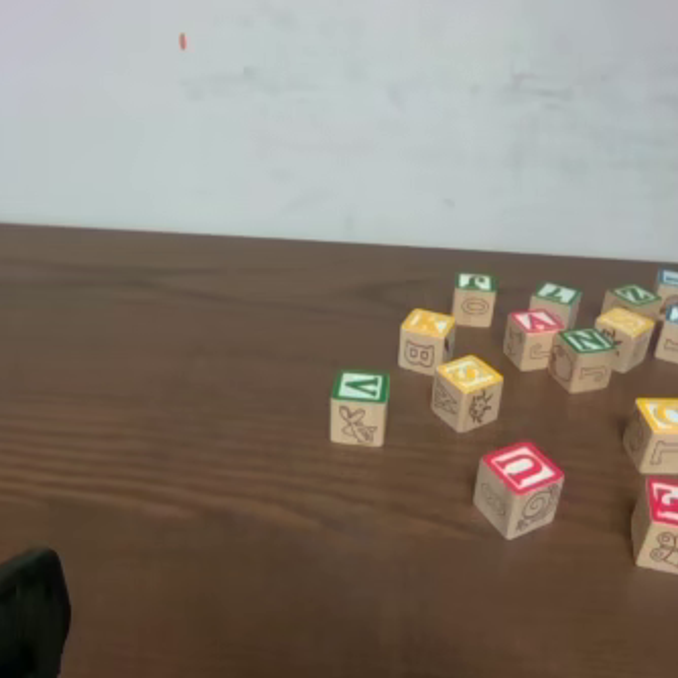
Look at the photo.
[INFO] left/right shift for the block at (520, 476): 2.7 inches right.
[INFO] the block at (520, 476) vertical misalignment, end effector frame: 4.6 inches down.
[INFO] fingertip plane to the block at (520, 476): 7.3 inches.
